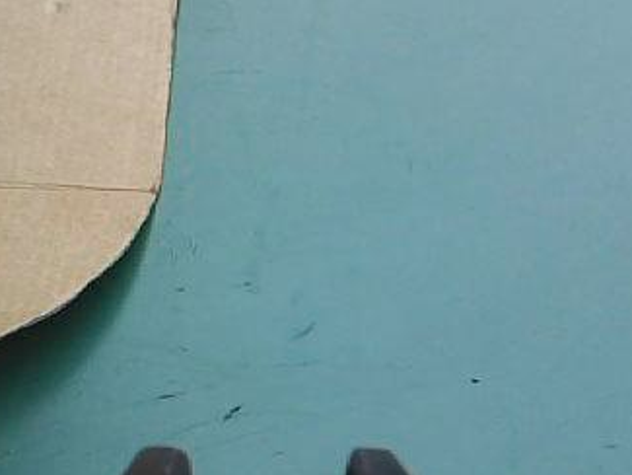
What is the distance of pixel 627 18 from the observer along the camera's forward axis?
13.90 inches

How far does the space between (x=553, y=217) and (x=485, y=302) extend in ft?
0.130

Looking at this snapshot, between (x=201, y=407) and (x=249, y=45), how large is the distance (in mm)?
140

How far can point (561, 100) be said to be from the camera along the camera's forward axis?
0.330m

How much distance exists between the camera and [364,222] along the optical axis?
29.5 centimetres

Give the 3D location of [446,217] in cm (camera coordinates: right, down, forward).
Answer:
(4.0, -0.6, 29.8)

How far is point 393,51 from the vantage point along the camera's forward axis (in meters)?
0.338

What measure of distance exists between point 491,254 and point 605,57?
0.097 meters

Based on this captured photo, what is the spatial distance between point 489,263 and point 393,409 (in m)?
0.057

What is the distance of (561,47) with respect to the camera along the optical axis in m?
0.343

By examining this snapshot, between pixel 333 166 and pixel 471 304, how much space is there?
0.063 m

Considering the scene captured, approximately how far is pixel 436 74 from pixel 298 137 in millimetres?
56

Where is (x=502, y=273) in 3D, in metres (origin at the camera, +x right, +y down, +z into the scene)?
(0.055, 0.011, 0.287)

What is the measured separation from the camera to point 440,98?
327mm

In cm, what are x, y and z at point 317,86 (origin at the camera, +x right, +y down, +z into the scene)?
(0.1, -5.1, 32.7)

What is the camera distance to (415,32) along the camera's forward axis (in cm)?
34.4

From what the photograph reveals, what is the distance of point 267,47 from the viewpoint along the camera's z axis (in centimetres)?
33.6

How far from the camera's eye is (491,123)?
1.053 ft
